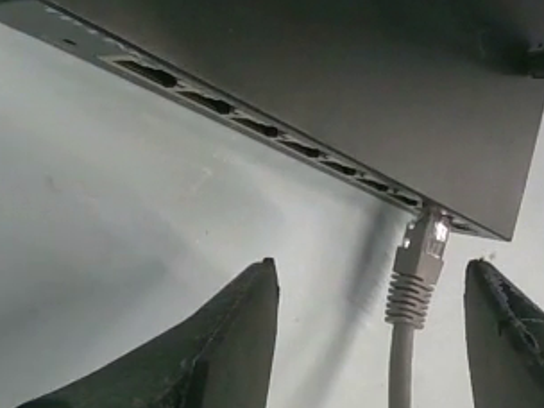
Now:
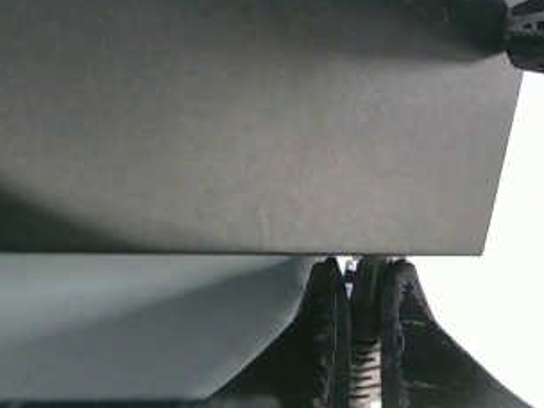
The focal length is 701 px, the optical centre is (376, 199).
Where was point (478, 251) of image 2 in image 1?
[508, 236]
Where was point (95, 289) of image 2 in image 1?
[250, 188]
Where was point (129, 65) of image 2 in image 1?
[300, 24]
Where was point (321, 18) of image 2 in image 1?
[400, 29]
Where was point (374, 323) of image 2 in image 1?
on the gripper
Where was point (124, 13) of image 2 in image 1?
out of view
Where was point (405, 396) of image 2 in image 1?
on the gripper
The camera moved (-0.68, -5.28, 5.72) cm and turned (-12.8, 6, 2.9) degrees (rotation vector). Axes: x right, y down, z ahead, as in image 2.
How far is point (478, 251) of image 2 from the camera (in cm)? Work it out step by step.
In image 1: (508, 236)
Lens distortion: small
Without the rotation = (508, 236) rotated by (12.8, -6, -2.9) degrees = (432, 74)
Disparity in y = 74 - 251 = -177 px
Pixels from centre = 74 - 199 = -125 px
Depth = (focal length · move down - pixels from centre · move ahead) / disparity = (701 · (-5.28) - (-125) · 5.72) / (-177) = (-3701.28 - (-715)) / (-177) = -2986.28 / (-177) = 16.9 cm
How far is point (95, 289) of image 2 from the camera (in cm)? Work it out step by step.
In image 1: (250, 188)
Lens distortion: small
Without the rotation = (250, 188) rotated by (12.8, -6, -2.9) degrees = (163, 35)
Disparity in y = 35 - 289 = -254 px
Pixels from centre = 35 - 199 = -164 px
Depth = (focal length · move down - pixels from centre · move ahead) / disparity = (701 · (-5.28) - (-164) · 5.72) / (-254) = (-3701.28 - (-938.08)) / (-254) = -2763.2 / (-254) = 10.9 cm
